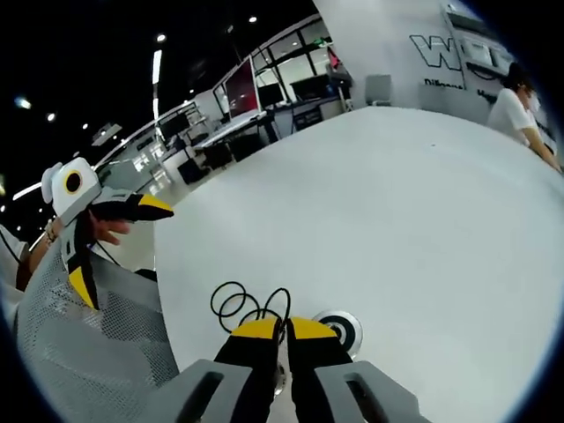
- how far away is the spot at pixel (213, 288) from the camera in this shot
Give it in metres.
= 0.194
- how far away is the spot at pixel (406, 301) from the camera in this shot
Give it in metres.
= 0.119
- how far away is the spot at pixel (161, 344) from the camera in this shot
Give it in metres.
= 0.161
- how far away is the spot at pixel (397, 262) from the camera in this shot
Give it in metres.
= 0.149
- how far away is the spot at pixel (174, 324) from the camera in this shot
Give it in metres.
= 0.167
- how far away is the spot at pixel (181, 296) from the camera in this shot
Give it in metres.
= 0.198
